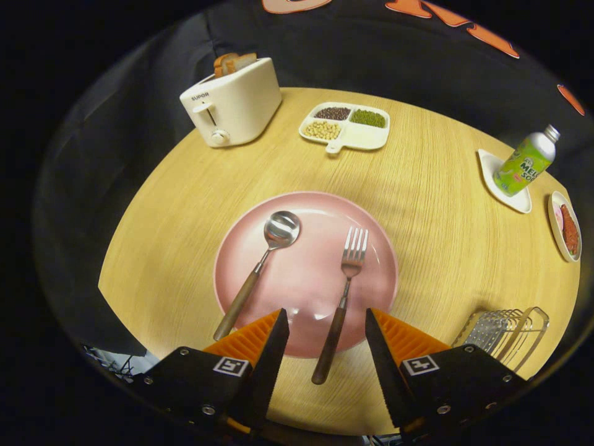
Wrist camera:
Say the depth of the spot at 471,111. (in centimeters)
~31.7 cm.
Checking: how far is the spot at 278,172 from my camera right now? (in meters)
~0.312 m.
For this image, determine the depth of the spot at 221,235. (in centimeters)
~28.2 cm.
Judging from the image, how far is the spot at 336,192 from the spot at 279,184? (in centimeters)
~8.7 cm.
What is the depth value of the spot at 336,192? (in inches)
~10.8 in.
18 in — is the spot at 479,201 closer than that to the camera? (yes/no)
Yes.
